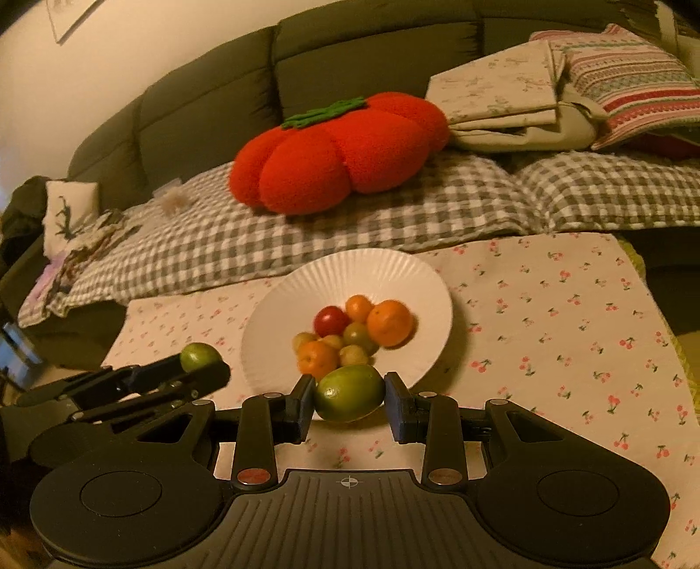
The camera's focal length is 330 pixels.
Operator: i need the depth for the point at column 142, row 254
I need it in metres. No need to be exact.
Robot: 0.54
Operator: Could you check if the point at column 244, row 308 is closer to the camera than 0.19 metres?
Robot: No.
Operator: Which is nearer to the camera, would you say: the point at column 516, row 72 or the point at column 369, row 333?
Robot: point at column 369, row 333
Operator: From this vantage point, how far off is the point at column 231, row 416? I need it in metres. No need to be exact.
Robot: 0.09
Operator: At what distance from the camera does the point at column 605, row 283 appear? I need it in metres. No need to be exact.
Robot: 0.27
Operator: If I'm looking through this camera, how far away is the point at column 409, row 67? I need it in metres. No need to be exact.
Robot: 0.65
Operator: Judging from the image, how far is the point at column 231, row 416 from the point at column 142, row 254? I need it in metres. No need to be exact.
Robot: 0.59
